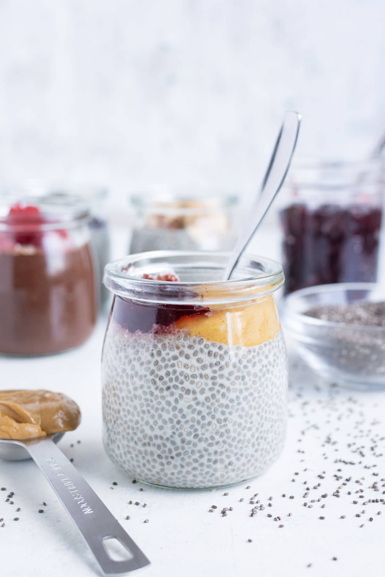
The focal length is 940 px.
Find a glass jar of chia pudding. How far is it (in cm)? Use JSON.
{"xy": [193, 369], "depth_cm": 35.1}
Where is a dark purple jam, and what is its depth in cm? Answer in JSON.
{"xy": [150, 315], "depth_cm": 35.9}
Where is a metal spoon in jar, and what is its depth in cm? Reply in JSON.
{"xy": [268, 185], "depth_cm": 37.1}
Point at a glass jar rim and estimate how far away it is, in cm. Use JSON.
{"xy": [191, 290], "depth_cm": 35.1}
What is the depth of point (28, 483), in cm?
37.5
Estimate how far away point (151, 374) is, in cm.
35.4
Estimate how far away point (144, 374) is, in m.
0.36
